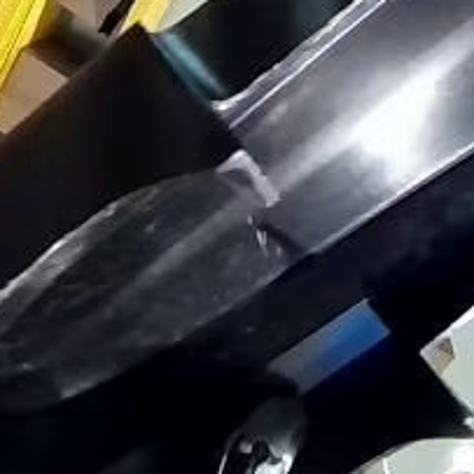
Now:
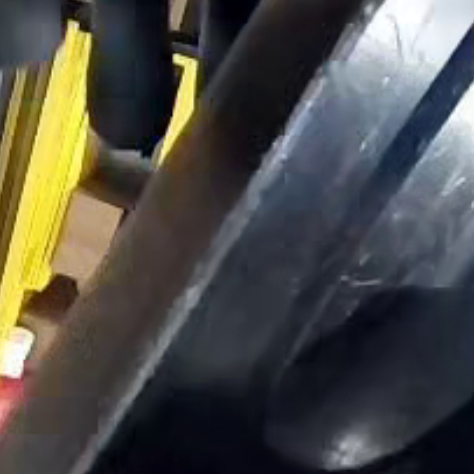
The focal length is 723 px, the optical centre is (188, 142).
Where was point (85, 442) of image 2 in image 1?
moved
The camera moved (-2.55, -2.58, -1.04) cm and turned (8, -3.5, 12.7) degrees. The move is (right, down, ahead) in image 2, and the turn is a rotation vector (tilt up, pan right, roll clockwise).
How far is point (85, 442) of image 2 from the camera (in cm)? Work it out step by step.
Same point in image 1: it moved, so can't triangulate
Depth ≈ 8.1 cm
